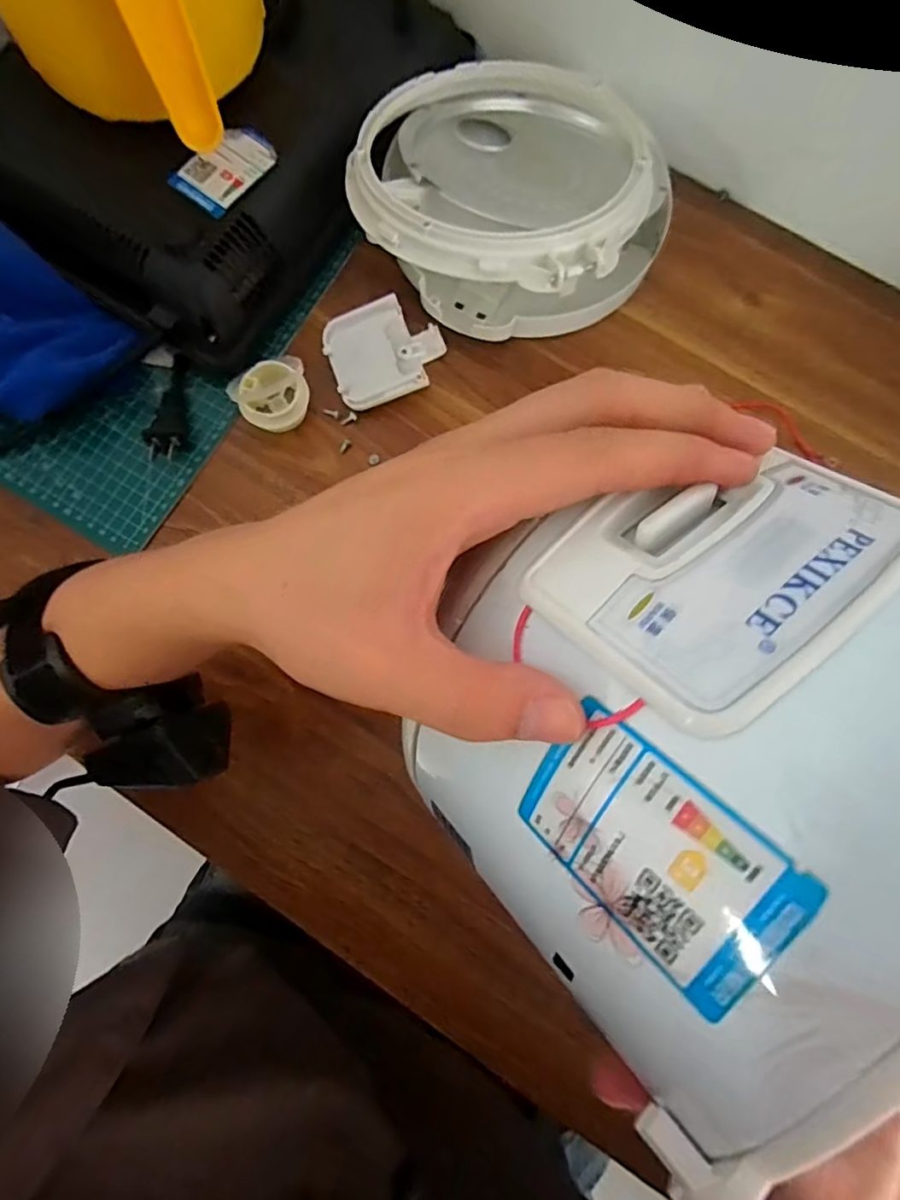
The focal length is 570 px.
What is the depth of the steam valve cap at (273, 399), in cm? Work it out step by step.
Edge pixels: (227, 394), (310, 394)
True size ≈ 5.7 cm
Size in pixels = 310 − 227 = 83 px
Depth = focal length × true size ÷ size in pixels = 570 × 5.7 ÷ 83 = 39.1 cm
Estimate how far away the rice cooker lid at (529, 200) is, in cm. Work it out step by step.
Edge pixels: (346, 200), (673, 200)
True size ≈ 22.3 cm
Size in pixels = 673 − 346 = 327 px
Depth = focal length × true size ÷ size in pixels = 570 × 22.3 ÷ 327 = 38.9 cm
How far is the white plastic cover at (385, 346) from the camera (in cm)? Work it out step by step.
Edge pixels: (333, 374), (439, 329)
True size ≈ 8.2 cm
Size in pixels = √((439 − 333)² + (374 − 329)²) = 115 px
Depth = focal length × true size ÷ size in pixels = 570 × 8.2 ÷ 115 = 40.6 cm
